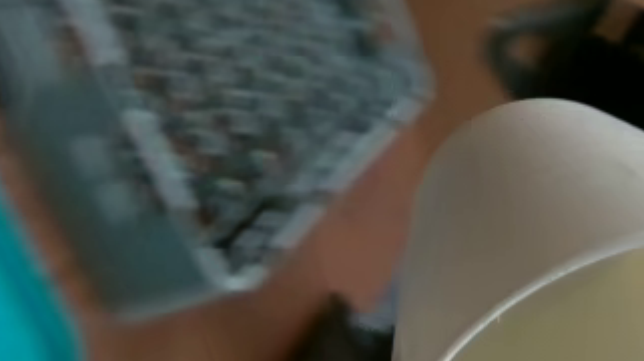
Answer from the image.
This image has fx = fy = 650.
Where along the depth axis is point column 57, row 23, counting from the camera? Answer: ~40.0cm
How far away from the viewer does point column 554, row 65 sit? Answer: ~27.4cm
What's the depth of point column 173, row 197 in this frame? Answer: ~41.5cm
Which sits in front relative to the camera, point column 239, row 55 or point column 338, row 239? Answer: point column 239, row 55
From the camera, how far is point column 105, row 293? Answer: ~46.6cm
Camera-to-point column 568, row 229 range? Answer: ~8.2cm
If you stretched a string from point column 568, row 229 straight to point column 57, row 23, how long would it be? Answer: ~38.3cm
